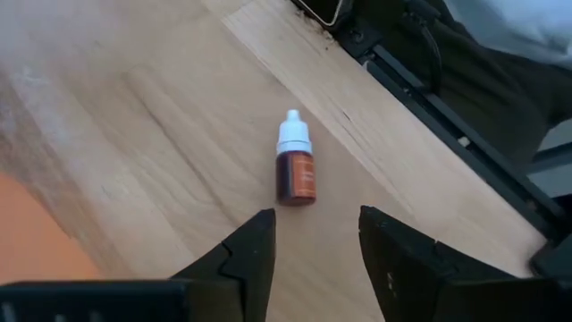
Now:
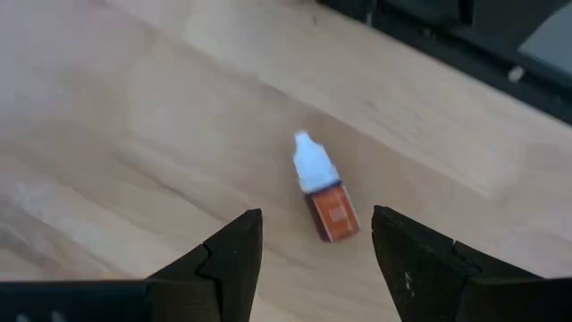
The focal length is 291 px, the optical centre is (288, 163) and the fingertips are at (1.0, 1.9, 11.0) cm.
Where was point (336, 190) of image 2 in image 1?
[309, 159]
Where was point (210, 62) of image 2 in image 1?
[236, 43]
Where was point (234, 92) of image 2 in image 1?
[244, 70]
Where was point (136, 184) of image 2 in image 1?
[128, 106]
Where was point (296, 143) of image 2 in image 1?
[286, 115]
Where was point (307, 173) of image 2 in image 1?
[288, 138]
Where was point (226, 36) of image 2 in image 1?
[256, 32]
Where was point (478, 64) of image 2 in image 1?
[437, 124]
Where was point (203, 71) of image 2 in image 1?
[227, 47]
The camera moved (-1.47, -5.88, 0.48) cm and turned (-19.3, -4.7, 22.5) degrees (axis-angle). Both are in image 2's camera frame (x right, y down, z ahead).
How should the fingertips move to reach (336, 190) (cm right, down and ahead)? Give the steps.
In image 1: (309, 159)
Lens distortion: small
Corrected for the turn = (309, 159) rotated by (19.3, 4.7, -22.5) degrees = (311, 45)
Parallax in y = 45 - 190 = -145 px
Pixels from centre = 45 - 163 = -118 px
Depth = (focal length · move down - pixels from centre · move ahead) / parallax = (291 · (-5.88) - (-118) · 0.48) / (-145) = (-1711.08 - (-56.64)) / (-145) = -1654.44 / (-145) = 11.4 cm
Right of the camera = (x - centre x) · depth / focal length = (336 - 288) · 11.4 / 291 = 1.9 cm
Down from the camera = (y - centre y) · depth / focal length = (190 - 163) · 11.4 / 291 = 1.1 cm
From the fingertips = (right, down, depth) - fingertips = (1.9, 1.1, 11.4) - (1.0, 1.9, 11.0) = (0.9, -0.8, 0.4) cm
Between the fingers? maybe
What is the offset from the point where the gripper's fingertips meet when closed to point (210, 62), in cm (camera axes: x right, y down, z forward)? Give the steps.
In image 1: (236, 43)
Lens distortion: small
Corrected for the turn = (236, 43) rotated by (19.3, 4.7, -22.5) degrees = (180, -56)
Parallax in y = -56 - 62 = -118 px
Pixels from centre = -56 - 163 = -219 px
Depth = (focal length · move down - pixels from centre · move ahead) / parallax = (291 · (-5.88) - (-219) · 0.48) / (-118) = (-1711.08 - (-105.12)) / (-118) = -1605.96 / (-118) = 13.6 cm
Right of the camera = (x - centre x) · depth / focal length = (210 - 288) · 13.6 / 291 = -3.6 cm
Down from the camera = (y - centre y) · depth / focal length = (62 - 163) · 13.6 / 291 = -4.7 cm
From the fingertips = (right, down, depth) - fingertips = (-3.6, -4.7, 13.6) - (1.0, 1.9, 11.0) = (-4.6, -6.6, 2.6) cm
Between the fingers? no
